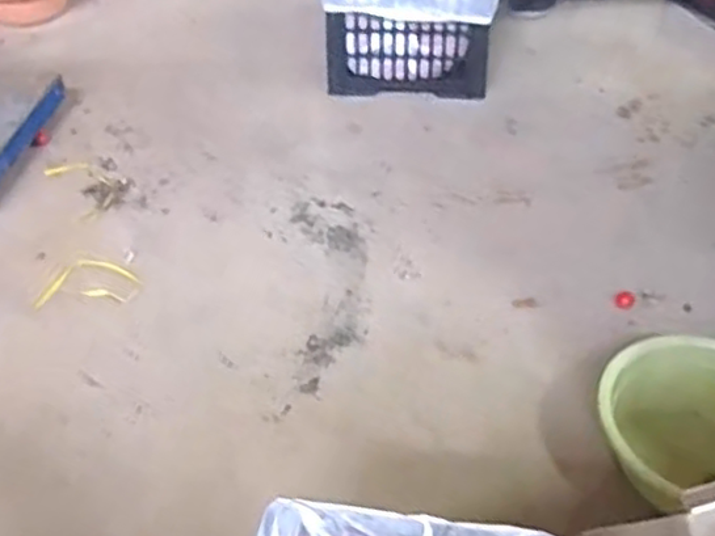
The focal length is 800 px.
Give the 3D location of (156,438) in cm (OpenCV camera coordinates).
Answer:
(-26.8, 22.8, 106.9)

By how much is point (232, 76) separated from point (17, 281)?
725 millimetres

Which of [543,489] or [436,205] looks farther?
[436,205]

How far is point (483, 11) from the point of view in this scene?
157.2 cm

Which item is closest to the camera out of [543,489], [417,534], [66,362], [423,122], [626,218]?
[417,534]

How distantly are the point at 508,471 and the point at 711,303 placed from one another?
1.448 ft

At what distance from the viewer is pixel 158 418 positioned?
3.588 ft

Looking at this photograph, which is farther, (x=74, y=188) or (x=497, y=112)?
(x=497, y=112)

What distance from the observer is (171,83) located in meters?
1.765

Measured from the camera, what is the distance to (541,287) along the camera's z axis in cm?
127.5

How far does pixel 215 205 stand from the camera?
4.719ft

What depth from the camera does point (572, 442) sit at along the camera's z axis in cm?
105.4

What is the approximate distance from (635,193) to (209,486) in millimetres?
886

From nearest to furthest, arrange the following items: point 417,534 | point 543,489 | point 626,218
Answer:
point 417,534 < point 543,489 < point 626,218

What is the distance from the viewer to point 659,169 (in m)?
1.472

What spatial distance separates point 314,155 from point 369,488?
731 millimetres

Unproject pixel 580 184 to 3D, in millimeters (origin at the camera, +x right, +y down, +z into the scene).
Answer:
(402, -151, 1463)

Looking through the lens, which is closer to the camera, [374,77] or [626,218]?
[626,218]

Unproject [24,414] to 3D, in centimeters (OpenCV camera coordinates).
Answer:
(-46.0, 20.3, 110.1)

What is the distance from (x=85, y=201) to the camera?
1453mm

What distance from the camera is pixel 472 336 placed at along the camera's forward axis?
1.206 meters

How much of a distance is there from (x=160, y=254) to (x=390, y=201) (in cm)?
41.2

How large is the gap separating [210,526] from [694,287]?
0.798 metres
